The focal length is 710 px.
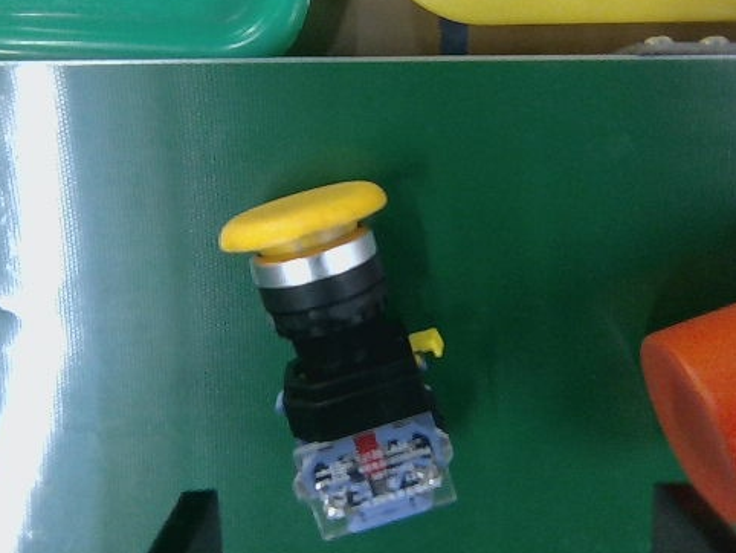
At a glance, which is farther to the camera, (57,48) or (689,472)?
(57,48)

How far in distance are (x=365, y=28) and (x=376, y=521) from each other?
0.156m

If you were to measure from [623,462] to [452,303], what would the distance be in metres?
0.064

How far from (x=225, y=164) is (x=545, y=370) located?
98 millimetres

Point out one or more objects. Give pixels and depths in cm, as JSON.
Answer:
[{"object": "yellow-capped button", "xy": [342, 355], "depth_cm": 15.9}]

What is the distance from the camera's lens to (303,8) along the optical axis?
0.698 feet

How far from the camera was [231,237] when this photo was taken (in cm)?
16.2

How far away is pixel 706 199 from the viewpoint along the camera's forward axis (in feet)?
0.589

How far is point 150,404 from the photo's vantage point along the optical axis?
186 millimetres

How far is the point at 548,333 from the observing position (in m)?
0.185

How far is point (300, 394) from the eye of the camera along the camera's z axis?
161 mm

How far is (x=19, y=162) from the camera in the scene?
6.84 inches

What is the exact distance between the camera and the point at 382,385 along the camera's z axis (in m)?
0.159

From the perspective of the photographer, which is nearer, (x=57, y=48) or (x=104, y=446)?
(x=104, y=446)

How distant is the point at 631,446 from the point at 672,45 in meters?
0.105

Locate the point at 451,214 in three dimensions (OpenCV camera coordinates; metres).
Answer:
(0.021, -0.016, 0.178)

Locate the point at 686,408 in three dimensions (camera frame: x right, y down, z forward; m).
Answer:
(0.071, 0.029, 0.158)
